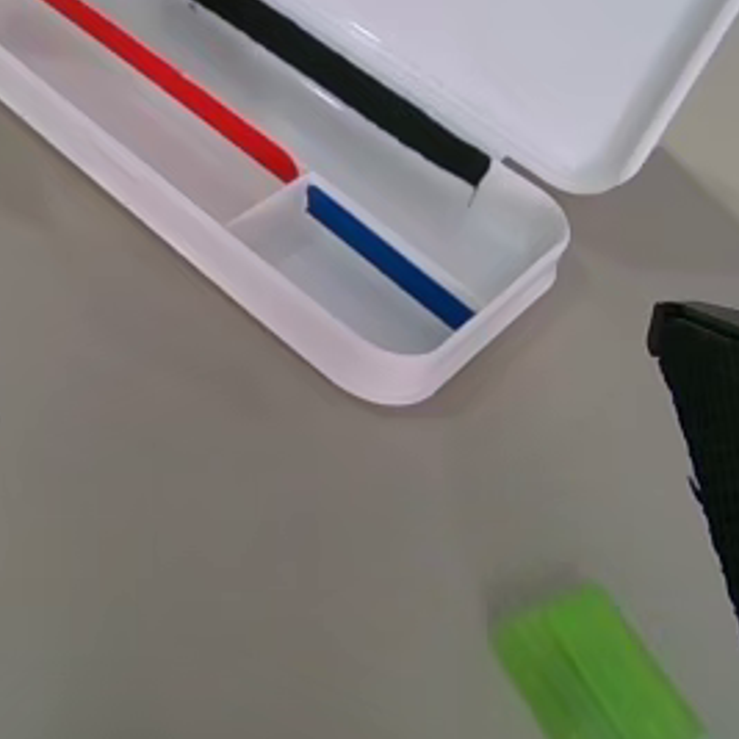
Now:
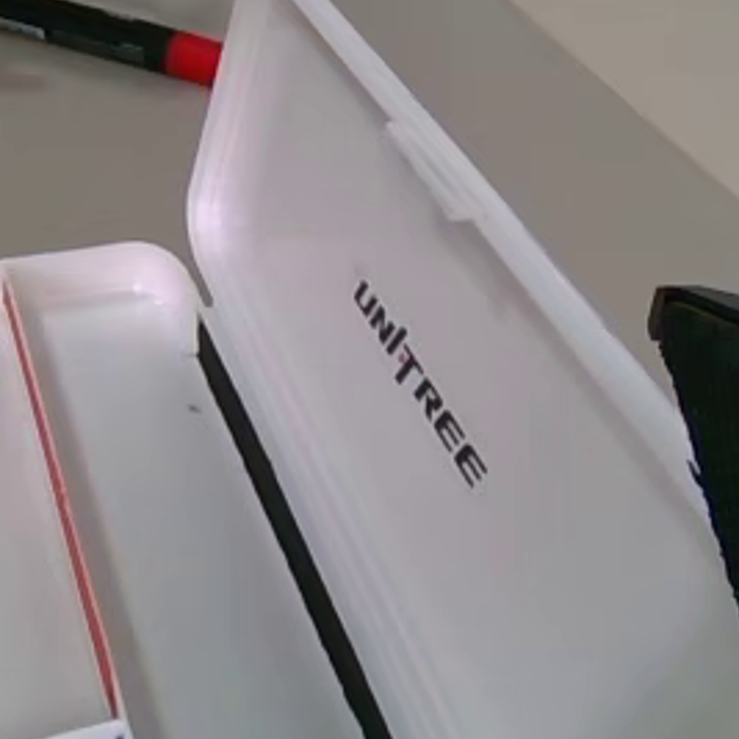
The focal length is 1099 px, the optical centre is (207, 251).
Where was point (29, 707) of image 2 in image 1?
out of view
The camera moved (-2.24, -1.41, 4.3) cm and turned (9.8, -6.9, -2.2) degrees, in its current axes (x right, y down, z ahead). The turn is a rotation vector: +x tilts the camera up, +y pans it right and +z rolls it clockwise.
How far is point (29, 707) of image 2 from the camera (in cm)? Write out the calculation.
Same point in image 1: out of view, so can't triangulate
Estimated depth ≈ 23.1 cm
